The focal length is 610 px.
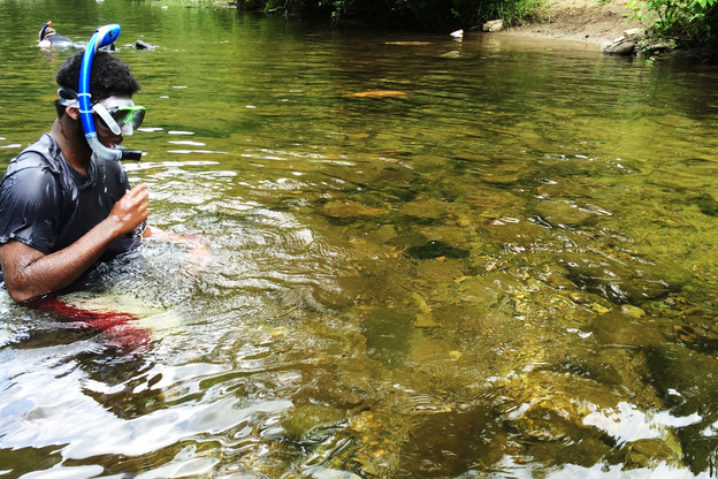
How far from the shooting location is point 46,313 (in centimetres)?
324

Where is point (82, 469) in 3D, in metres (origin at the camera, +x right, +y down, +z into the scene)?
(-1.00, 0.83, 2.17)

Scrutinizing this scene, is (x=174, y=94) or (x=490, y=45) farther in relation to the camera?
(x=490, y=45)

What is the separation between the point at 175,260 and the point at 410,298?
1563 millimetres

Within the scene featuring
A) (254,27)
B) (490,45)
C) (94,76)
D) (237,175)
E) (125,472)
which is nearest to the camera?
(125,472)

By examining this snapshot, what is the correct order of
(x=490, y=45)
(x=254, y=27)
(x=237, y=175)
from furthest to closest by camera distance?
(x=254, y=27)
(x=490, y=45)
(x=237, y=175)

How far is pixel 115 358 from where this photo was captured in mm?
2889

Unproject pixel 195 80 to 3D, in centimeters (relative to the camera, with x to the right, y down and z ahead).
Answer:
(-293, -285, 1094)

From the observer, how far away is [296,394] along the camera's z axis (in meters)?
2.62

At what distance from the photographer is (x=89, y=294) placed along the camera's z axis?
3.44 metres

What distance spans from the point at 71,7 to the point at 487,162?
31.8m

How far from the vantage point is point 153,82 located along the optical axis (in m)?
10.7

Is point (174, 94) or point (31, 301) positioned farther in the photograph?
point (174, 94)

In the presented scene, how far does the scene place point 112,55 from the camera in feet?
10.2

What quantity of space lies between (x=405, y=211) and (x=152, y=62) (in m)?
9.99

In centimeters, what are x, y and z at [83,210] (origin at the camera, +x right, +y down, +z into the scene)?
(-151, -16, 333)

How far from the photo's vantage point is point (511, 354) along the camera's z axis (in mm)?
2917

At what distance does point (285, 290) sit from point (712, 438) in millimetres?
2300

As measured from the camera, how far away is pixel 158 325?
319 centimetres

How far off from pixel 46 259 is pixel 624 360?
2824 mm

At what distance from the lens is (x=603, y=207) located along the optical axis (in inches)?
191

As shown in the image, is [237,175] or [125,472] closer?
[125,472]

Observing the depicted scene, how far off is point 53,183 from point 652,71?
12.1 m
